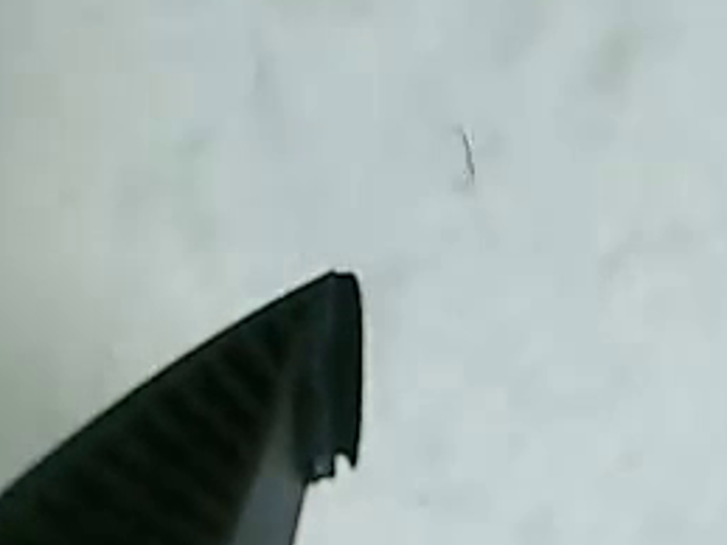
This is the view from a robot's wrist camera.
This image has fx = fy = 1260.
1. How far does the camera sit from the surface at (613, 383)? Reply in plain English.
Approximately 27 centimeters.
2. Tell me the distance between the camera and the surface at (397, 383). Reply in plain English.
I'd say 27 centimeters.
3. The surface at (624, 139) is how far from the surface at (82, 108)? Reply in plain English.
11 centimeters or so.
4. Range to the surface at (82, 108)? Reply in plain English.
Estimated at 25 centimeters.
